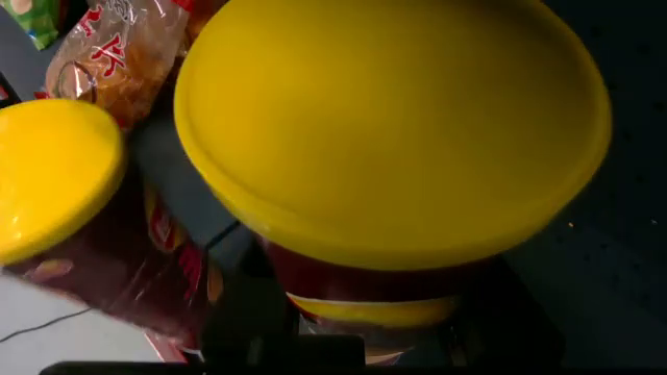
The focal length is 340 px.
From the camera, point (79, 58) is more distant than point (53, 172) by 25.5 centimeters.
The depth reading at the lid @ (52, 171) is 10.8 centimeters.
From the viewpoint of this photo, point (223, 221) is 34.0 centimeters away.
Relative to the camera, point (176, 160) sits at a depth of 38.7 centimeters.
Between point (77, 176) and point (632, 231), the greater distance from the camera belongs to point (632, 231).
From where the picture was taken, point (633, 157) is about 23.0 centimeters away.
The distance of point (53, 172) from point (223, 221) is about 23.7 centimeters.
